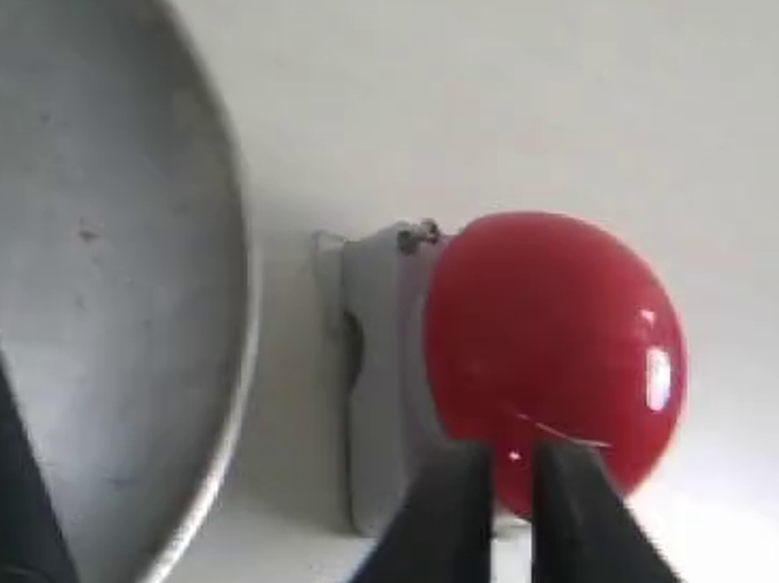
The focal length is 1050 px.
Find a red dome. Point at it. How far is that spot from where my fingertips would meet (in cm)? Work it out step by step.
Where the fingertips would meet: pixel (525, 519), depth: about 12.0 cm
Red dome: pixel (553, 340), depth: about 26.8 cm
Ahead = object depth - fingertip depth = 26.8 - 12.0 = 14.8 cm
Right of the fingertips: about 0.9 cm
Down from the fingertips: about -0.6 cm
Total distance = sqrt(ahead^2 + right^2 + down^2) = sqrt(14.8^2 + 0.9^2 + (-0.6)^2) = 14.8 cm
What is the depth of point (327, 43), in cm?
32.8
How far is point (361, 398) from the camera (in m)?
0.287
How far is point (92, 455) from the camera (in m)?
0.228
